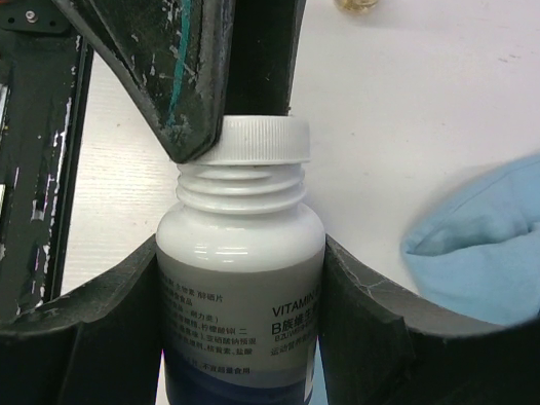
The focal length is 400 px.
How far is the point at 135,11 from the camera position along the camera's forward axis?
9.1 cm

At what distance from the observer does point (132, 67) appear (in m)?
0.09

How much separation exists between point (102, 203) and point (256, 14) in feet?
0.98

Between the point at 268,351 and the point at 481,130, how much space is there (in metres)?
0.41

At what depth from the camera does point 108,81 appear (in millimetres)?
388

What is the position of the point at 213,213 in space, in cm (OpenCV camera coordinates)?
(-1.5, 0.3, 10.2)

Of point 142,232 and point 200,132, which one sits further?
point 142,232

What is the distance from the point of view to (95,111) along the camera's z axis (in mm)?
380

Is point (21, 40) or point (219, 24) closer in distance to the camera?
point (219, 24)

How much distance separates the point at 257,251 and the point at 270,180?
0.02 m

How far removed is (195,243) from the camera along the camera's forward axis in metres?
0.10

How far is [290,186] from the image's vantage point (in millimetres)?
104

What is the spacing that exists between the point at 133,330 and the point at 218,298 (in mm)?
21

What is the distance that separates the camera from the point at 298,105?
409 millimetres

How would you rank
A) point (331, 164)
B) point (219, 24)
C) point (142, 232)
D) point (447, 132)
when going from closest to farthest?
point (219, 24) → point (142, 232) → point (331, 164) → point (447, 132)

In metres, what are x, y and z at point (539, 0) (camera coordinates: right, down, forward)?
(0.316, -0.237, 0.480)

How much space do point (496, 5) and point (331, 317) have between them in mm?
503

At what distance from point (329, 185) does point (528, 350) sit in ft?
1.17

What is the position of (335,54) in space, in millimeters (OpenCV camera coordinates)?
(69, -157, 427)

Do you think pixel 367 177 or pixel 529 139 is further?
pixel 529 139

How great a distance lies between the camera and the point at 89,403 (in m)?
0.07

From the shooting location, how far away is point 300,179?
0.11 m

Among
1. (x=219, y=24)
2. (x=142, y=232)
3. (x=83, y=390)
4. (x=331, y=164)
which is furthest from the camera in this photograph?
(x=331, y=164)
